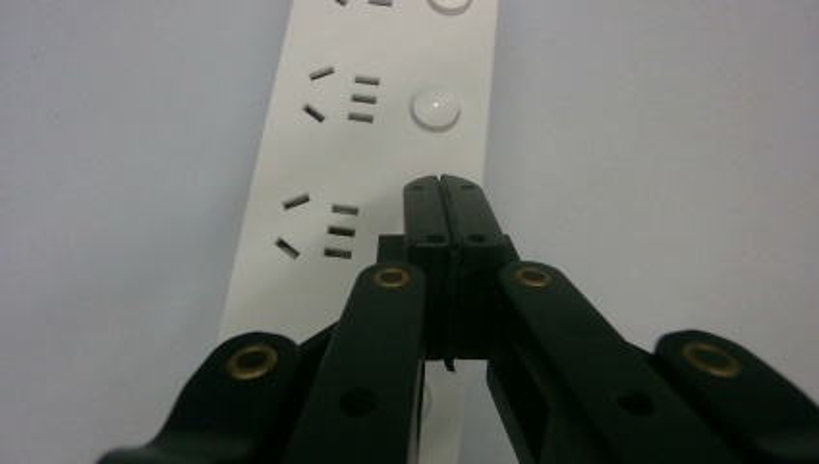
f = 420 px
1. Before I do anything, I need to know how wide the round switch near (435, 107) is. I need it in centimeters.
1.5 cm
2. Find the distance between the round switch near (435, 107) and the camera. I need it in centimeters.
13.4 cm
